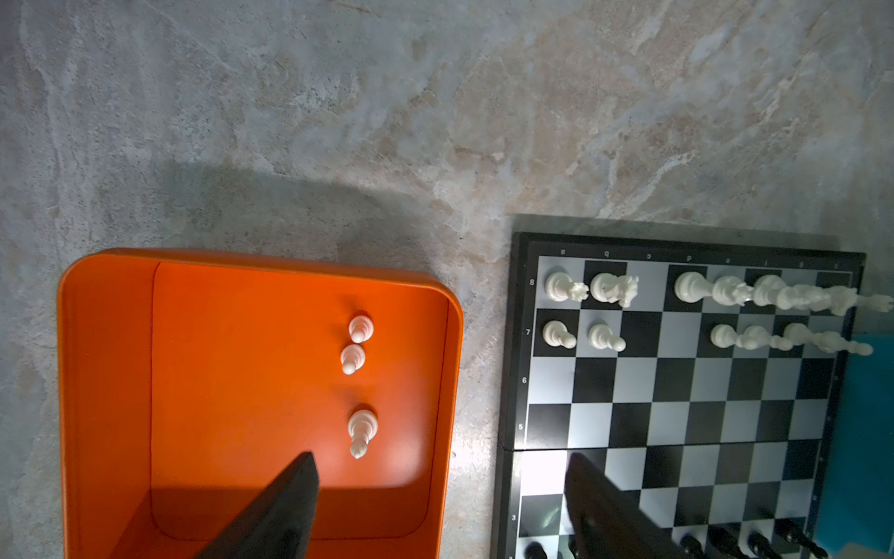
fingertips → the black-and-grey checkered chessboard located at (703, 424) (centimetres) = 25.3
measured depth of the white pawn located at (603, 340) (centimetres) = 20.9
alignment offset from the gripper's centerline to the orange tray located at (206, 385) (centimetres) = 14.9 to the left / 5.6 down
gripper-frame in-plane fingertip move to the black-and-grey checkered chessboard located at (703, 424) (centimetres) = 20.3 to the right / 10.7 down
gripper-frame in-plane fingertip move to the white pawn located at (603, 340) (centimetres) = 11.0 to the right / 3.6 down
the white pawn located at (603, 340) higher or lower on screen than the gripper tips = higher
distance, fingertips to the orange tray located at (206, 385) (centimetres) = 18.6
